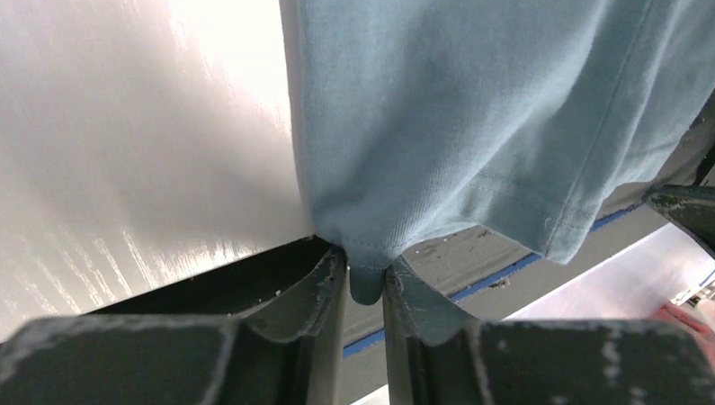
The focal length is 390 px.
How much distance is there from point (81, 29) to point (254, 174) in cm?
5.0

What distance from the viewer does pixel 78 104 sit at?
80 millimetres

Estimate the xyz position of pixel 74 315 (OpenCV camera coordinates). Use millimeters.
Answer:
(-79, 32, 110)

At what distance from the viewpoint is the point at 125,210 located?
98mm

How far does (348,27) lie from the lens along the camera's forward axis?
9.7cm

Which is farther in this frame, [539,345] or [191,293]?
[191,293]

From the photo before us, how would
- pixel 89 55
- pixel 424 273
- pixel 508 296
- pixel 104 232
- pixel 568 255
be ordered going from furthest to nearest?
pixel 508 296 > pixel 424 273 > pixel 568 255 > pixel 104 232 > pixel 89 55

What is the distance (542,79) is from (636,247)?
0.979ft

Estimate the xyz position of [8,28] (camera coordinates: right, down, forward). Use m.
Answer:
(-0.061, -0.030, 0.069)

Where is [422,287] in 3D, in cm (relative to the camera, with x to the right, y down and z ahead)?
(1.6, 2.1, 9.7)

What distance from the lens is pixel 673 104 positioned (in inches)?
7.48

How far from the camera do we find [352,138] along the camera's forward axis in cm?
11.8

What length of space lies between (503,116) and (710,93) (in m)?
0.162

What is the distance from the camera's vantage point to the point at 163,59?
3.27 inches

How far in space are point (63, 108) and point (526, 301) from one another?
28.1cm

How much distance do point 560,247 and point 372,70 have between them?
0.331ft

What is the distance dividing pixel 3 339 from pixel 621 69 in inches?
8.09

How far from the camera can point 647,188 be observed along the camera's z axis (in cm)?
26.3

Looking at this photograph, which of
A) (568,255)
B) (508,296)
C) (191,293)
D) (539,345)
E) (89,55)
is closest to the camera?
(539,345)

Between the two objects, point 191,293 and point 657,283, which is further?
point 657,283

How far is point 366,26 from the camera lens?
3.89 inches

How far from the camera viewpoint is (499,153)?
0.474 feet

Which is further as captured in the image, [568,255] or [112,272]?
[568,255]
